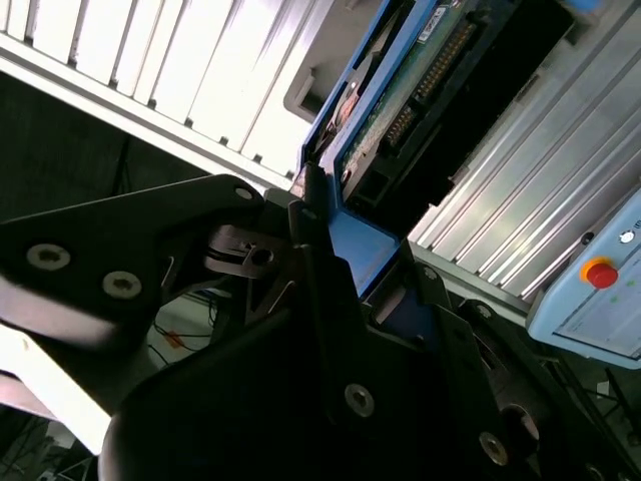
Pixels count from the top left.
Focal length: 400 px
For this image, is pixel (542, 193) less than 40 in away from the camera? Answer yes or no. Yes.
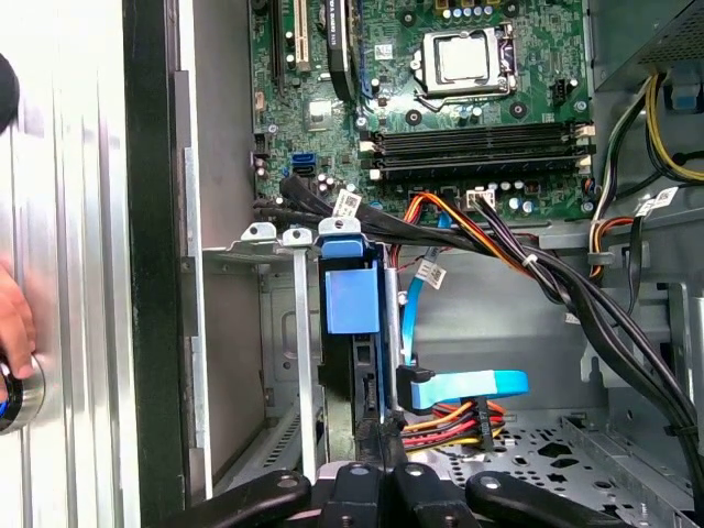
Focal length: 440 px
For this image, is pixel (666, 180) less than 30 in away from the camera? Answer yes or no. Yes.
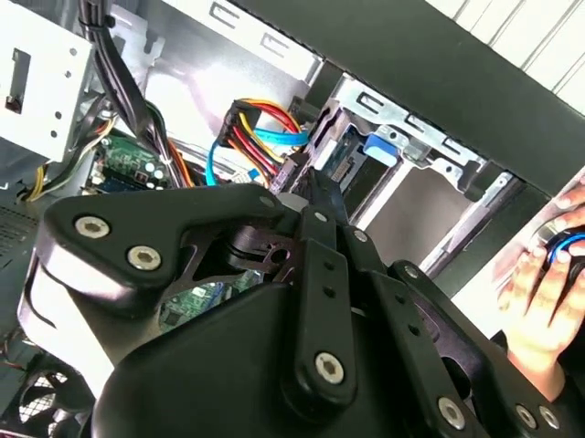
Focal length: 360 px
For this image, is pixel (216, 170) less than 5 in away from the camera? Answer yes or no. No.
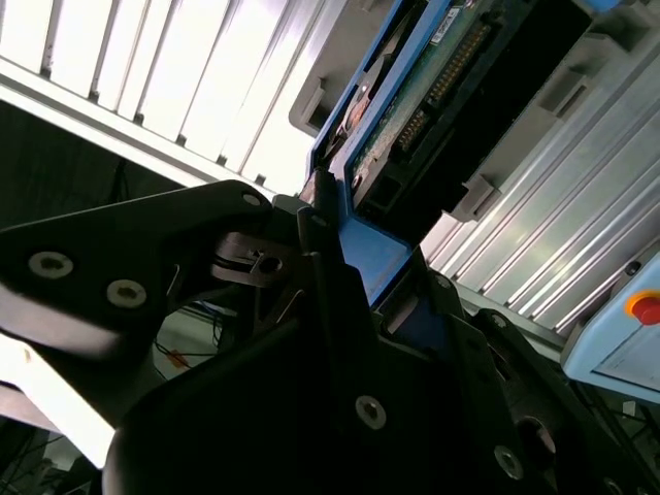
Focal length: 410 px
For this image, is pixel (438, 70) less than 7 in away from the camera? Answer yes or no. Yes.
